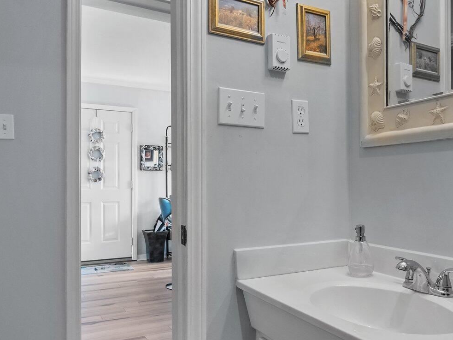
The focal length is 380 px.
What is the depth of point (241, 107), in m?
1.197
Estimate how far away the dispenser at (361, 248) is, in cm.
127.5
